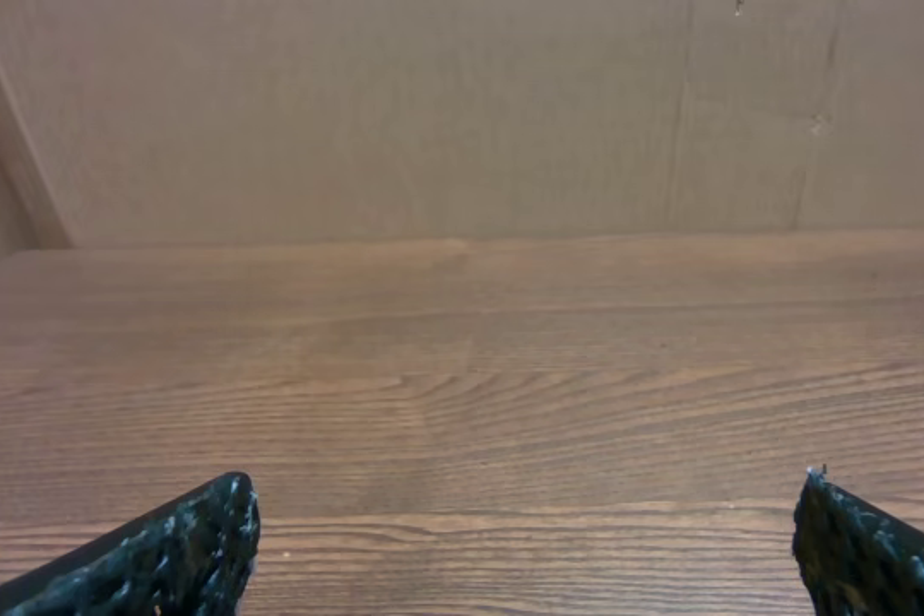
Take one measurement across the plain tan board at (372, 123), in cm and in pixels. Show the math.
Real size: about 66.4 cm
Edges: (24, 123), (673, 123)
Size in pixels = 673 - 24 = 649 px
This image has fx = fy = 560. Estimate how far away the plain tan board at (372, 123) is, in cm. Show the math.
Depth = focal length * real size / size in pixels = 560 * 66.4 / 649 = 57.3 cm
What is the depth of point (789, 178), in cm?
60.2
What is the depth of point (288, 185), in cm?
59.6
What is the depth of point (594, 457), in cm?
33.2
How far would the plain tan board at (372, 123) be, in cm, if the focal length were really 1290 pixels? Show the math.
Depth = focal length * real size / size in pixels = 1290 * 66.4 / 649 = 132.0 cm
